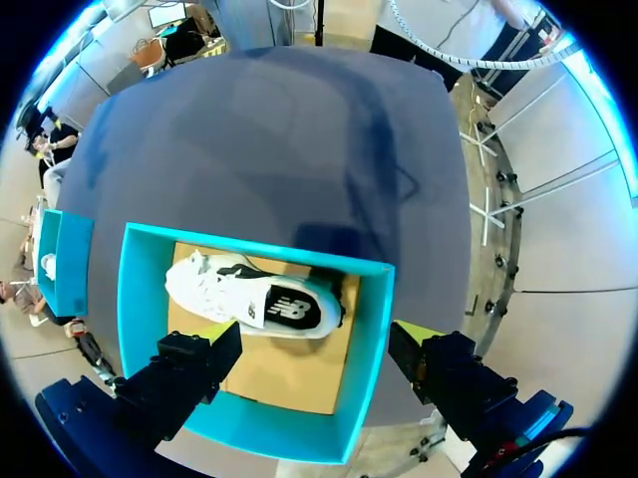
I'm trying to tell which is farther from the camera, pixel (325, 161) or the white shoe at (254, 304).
I think pixel (325, 161).
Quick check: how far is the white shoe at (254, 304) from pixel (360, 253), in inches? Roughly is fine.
My estimate is 8 inches.
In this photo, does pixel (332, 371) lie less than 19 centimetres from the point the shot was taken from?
No
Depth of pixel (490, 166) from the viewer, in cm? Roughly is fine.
Looks like 121 centimetres.
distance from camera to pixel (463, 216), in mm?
It's 365 millimetres away.
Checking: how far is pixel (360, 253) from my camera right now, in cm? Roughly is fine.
35 centimetres from the camera.
